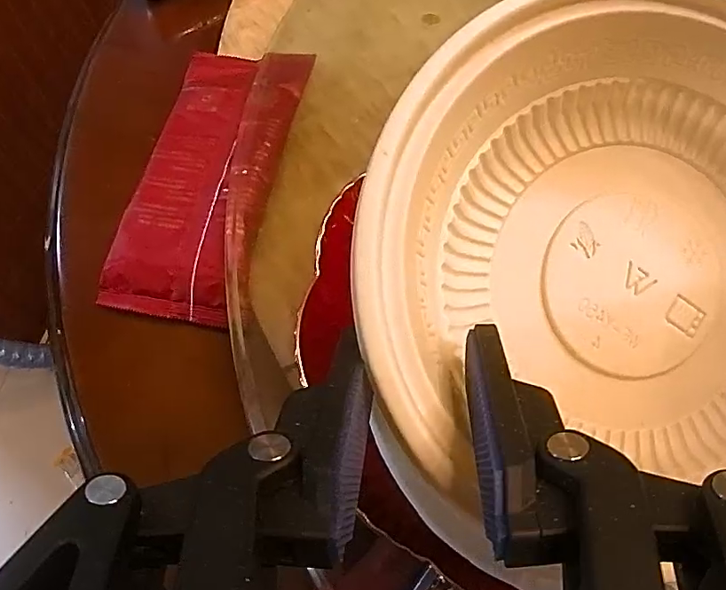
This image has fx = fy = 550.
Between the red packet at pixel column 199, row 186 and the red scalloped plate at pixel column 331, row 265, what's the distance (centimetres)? About 13 centimetres
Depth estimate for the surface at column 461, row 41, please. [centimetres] About 12 centimetres
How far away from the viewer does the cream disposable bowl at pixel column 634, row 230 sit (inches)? About 6 inches
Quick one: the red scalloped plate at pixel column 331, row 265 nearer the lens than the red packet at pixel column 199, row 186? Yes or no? Yes
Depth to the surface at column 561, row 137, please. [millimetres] About 142 millimetres
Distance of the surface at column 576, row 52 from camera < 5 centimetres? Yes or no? No
